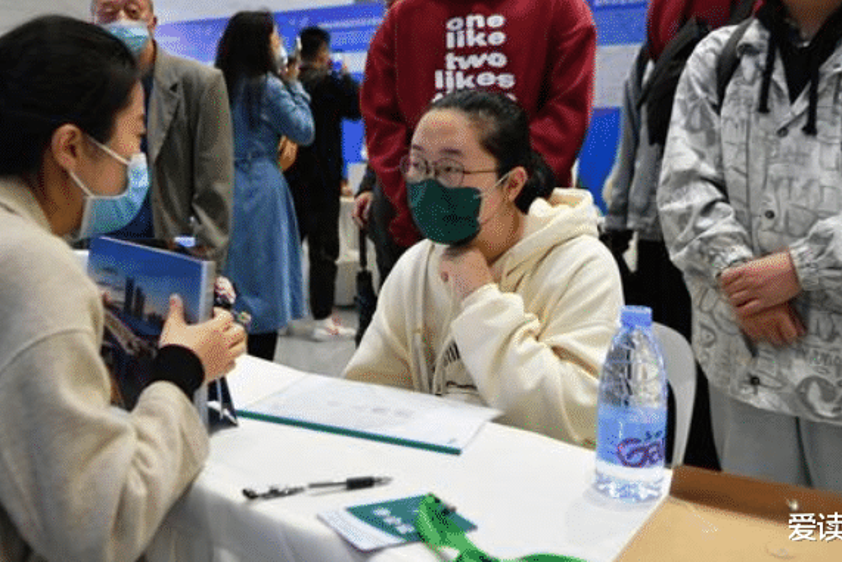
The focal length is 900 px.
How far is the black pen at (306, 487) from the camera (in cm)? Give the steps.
Edges: (243, 495), (389, 480)
Actual size parallel to the image plane ≈ 17.5 cm
Size in pixels = √((389 - 243)² + (495 - 480)²) = 147 px
Distance from the camera = focal length × actual size / size in pixels = 900 × 17.5 / 147 = 107.1 cm
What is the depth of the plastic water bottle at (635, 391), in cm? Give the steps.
Edges: (636, 306), (629, 502)
Actual size parallel to the image plane ≈ 25.4 cm
Size in pixels = √((636 - 629)² + (502 - 306)²) = 196 px
Distance from the camera = focal length × actual size / size in pixels = 900 × 25.4 / 196 = 116.6 cm
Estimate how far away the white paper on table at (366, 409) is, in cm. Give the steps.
Edges: (237, 409), (495, 415)
Actual size parallel to the image plane ≈ 39.1 cm
Size in pixels = √((495 - 237)² + (415 - 409)²) = 258 px
Distance from the camera = focal length × actual size / size in pixels = 900 × 39.1 / 258 = 136.4 cm
